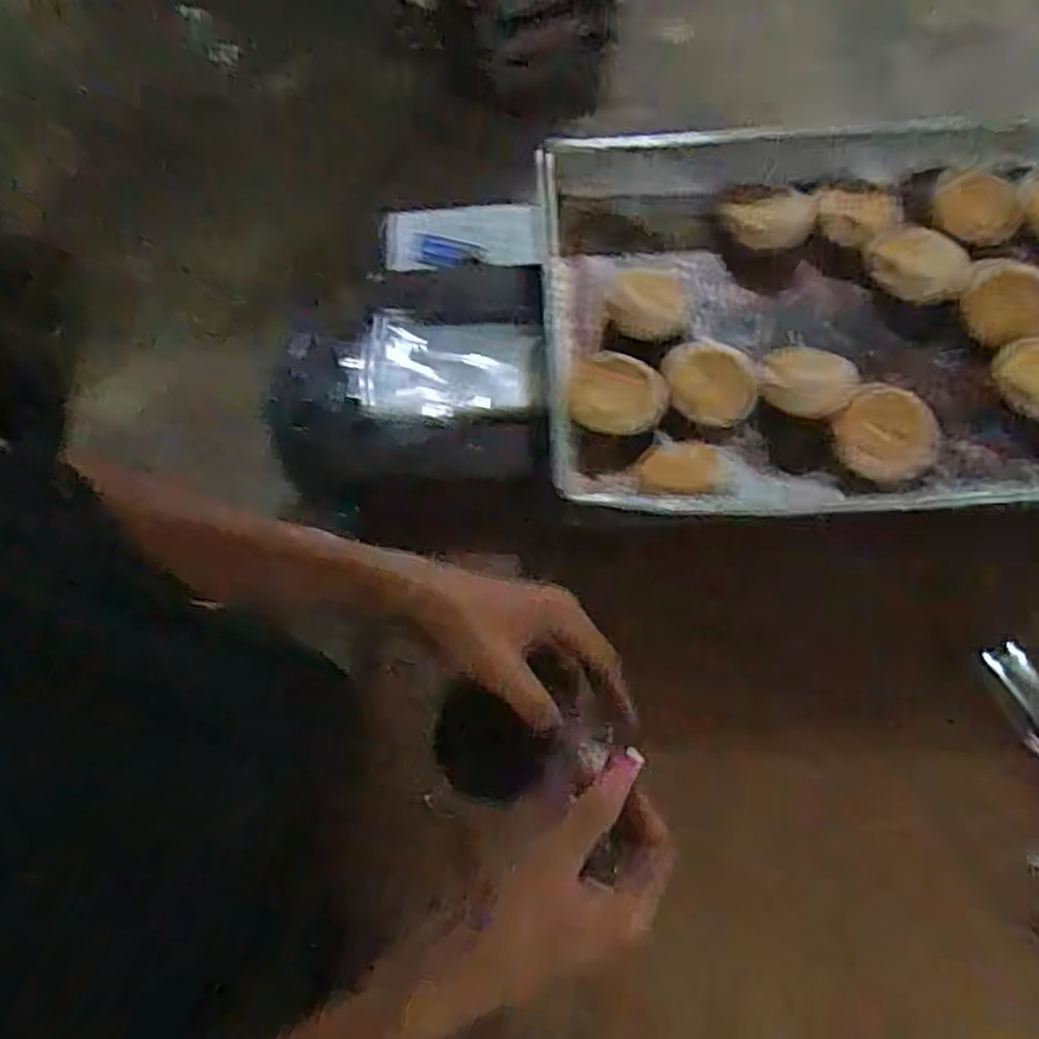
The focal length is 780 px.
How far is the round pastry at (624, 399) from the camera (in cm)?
71.2
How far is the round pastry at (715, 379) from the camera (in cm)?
70.9
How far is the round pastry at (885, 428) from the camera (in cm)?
67.7
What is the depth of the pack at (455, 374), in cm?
75.5
